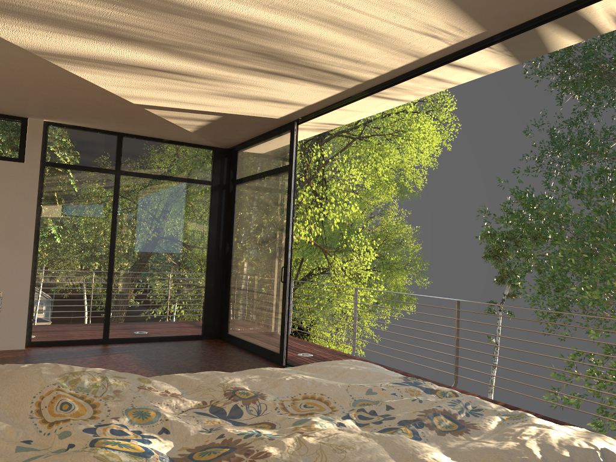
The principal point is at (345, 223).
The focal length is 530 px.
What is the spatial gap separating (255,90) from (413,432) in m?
3.11

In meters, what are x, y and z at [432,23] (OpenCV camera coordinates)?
(0.48, -1.10, 2.92)

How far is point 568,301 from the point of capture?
10334 millimetres

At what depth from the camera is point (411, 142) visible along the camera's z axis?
11.3m

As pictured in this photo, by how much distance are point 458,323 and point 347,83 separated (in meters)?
2.34

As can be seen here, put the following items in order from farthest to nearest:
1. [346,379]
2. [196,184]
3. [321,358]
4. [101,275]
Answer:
[196,184] → [101,275] → [321,358] → [346,379]

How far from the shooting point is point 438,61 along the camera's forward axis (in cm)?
367

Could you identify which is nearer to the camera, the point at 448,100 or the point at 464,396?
the point at 464,396

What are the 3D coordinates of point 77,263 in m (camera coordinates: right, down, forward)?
(-3.03, 0.46, 6.03)

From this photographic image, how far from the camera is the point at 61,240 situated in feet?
19.5

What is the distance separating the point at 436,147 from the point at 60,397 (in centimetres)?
1305

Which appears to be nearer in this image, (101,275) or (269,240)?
(269,240)

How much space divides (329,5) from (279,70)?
1107 millimetres

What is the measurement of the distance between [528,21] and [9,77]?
3347 mm

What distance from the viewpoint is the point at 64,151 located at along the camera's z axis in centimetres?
600

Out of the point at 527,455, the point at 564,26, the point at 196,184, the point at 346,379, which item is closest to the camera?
the point at 527,455

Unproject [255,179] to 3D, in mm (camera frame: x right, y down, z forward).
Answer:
(-1045, -509, 6228)

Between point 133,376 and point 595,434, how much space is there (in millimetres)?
1523

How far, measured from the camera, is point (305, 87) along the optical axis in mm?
4115

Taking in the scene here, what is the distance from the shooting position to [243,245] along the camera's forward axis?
21.0ft

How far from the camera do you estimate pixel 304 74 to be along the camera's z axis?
12.2 feet

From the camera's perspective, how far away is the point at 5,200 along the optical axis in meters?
5.59

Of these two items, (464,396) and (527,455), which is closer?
(527,455)
